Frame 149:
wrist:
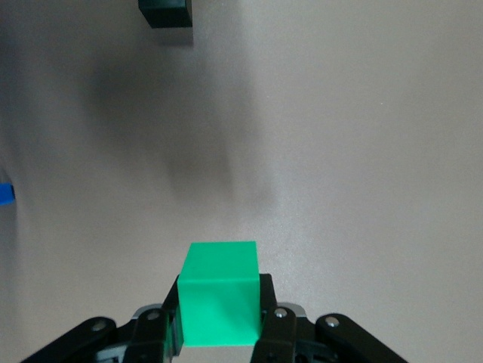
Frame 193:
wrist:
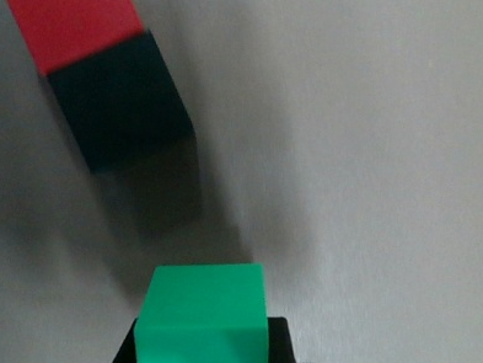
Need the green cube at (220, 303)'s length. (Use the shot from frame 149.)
4.9cm.
